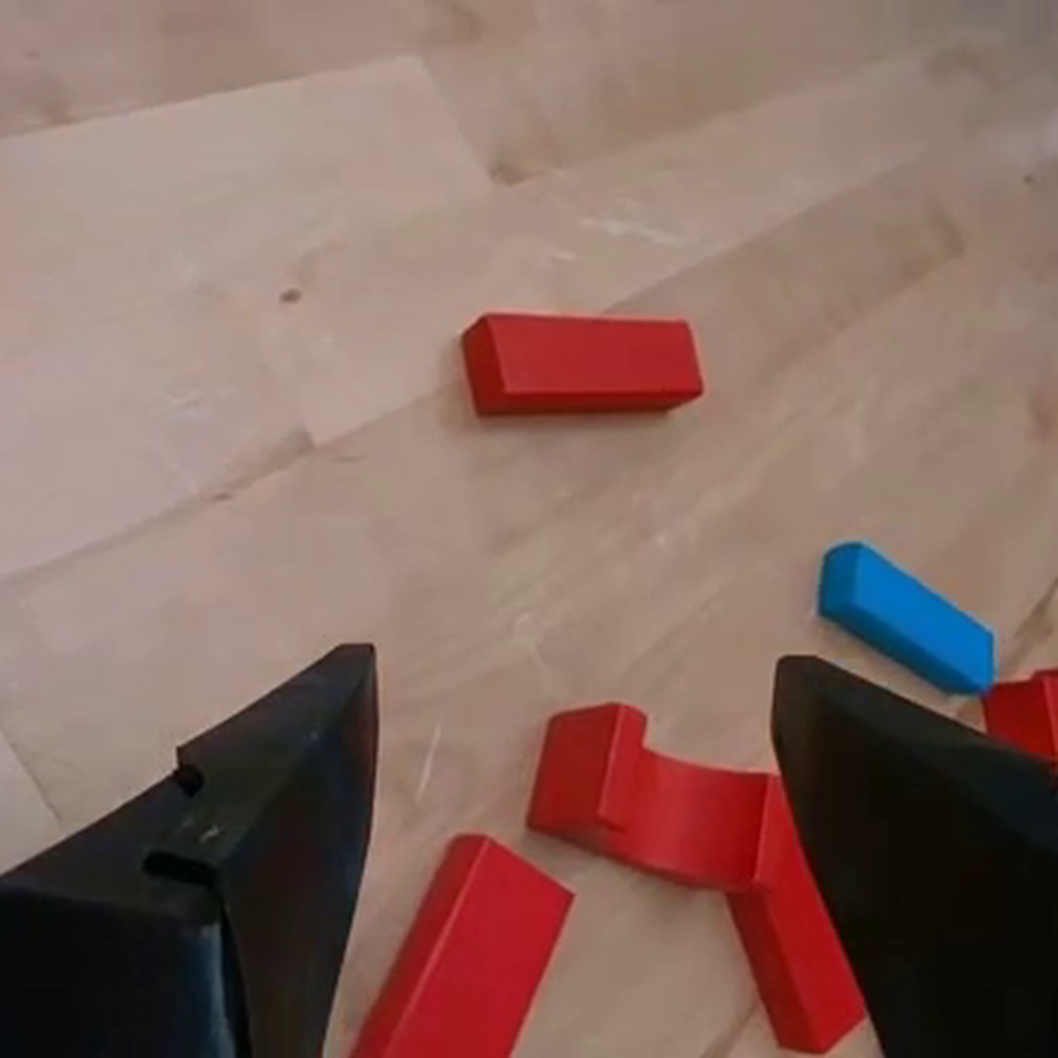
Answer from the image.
Q: Looking at the red block located at [551, 362], how wide is it?
A: It measures about 1.0 inches.
Q: How wide is the blue block located at [877, 601], for grasping purposes?
A: Close to 1.0 inches.
Q: Find which of the blue block located at [877, 601] and the red block located at [551, 362] lies farther from the camera.
A: The more distant is the blue block.
